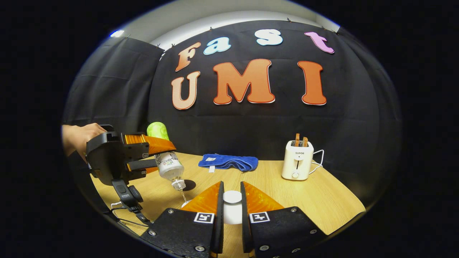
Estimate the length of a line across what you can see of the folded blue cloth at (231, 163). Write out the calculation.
Actual size ≈ 33.6 cm
Opposite edges: (198, 163), (258, 163)
Apparent size = 258 - 198 = 60 px
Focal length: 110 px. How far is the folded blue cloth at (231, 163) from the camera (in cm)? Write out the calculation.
Distance from the camera = focal length × actual size / apparent size = 110 × 33.6 / 60 = 61.6 cm
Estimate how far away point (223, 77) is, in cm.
62.2
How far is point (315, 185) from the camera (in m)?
0.301
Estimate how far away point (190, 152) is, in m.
0.802
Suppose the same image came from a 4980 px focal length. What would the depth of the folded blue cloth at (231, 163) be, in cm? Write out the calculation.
Distance from the camera = focal length × actual size / apparent size = 4980 × 33.6 / 60 = 2788.8 cm
